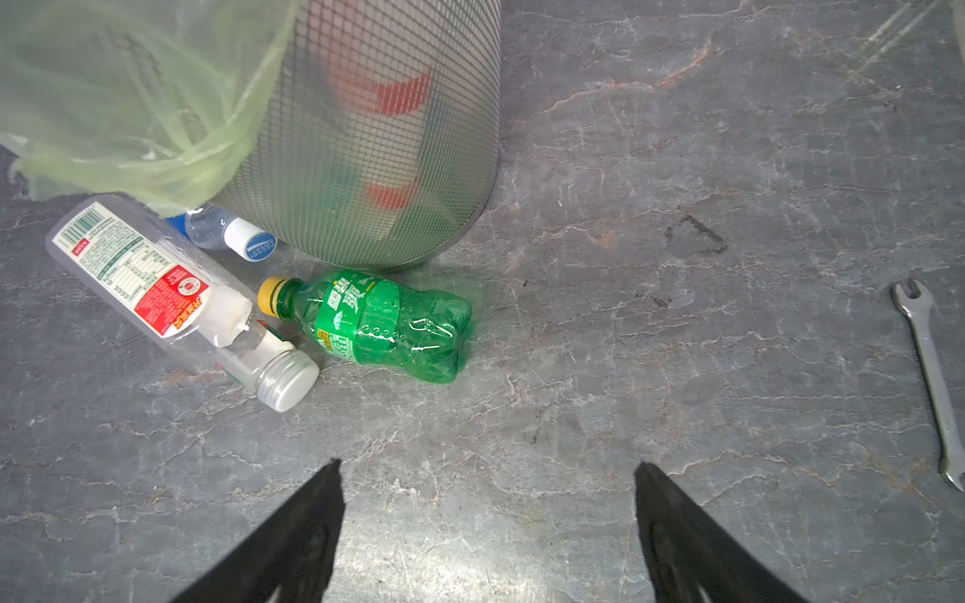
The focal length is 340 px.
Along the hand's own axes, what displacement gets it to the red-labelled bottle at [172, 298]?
22.5 cm to the left / 2.1 cm down / 14.7 cm forward.

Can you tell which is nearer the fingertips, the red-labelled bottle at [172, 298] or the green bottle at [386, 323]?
The green bottle.

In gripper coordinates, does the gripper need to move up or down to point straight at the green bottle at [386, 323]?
Down.

